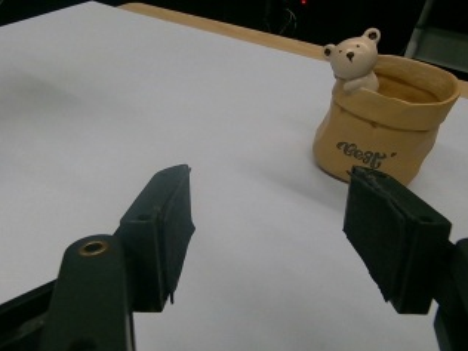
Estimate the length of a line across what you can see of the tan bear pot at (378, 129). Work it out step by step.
True span ≈ 7.2 cm
Edges: (332, 101), (434, 141)
Apparent span = √((434 − 332)² + (141 − 101)²) = 110 px
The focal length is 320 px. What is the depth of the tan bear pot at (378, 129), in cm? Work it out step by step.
Distance from the camera = focal length × true span ÷ apparent span = 320 × 7.2 ÷ 110 = 20.9 cm
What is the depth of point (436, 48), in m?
1.443
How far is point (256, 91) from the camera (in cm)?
35.9
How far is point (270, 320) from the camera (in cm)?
17.3
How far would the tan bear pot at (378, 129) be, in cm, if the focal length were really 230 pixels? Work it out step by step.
Distance from the camera = focal length × true span ÷ apparent span = 230 × 7.2 ÷ 110 = 15.1 cm
